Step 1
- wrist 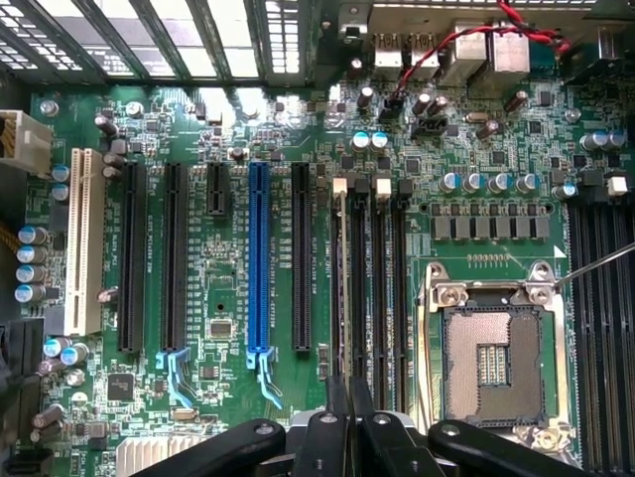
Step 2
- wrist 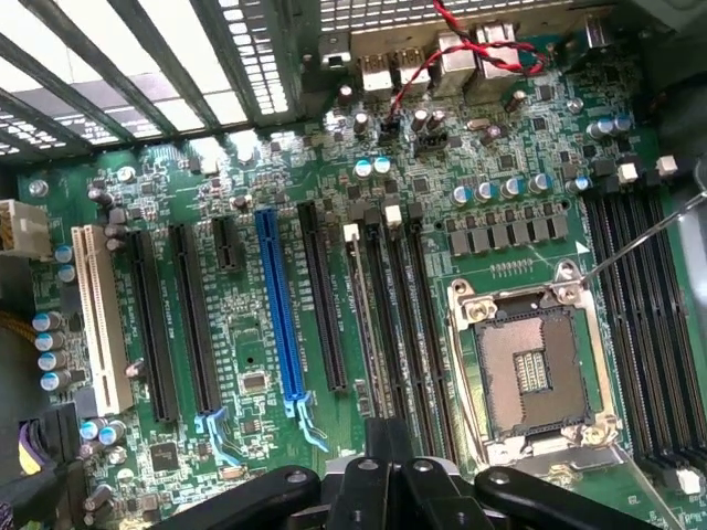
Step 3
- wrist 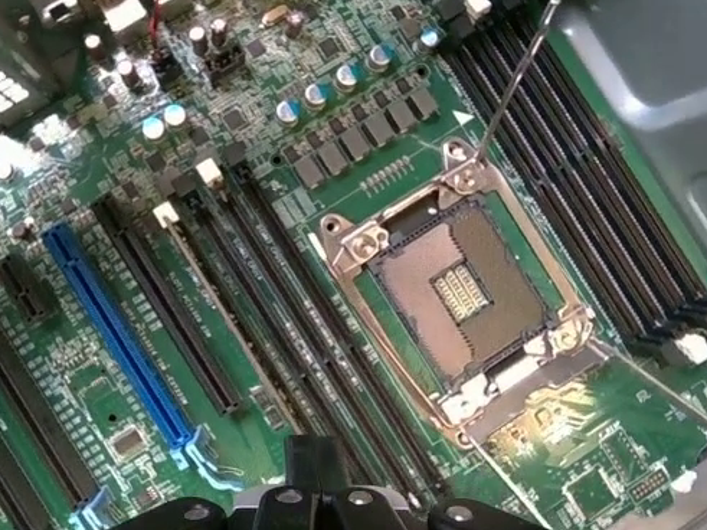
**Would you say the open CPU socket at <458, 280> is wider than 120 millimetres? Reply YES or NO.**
NO.

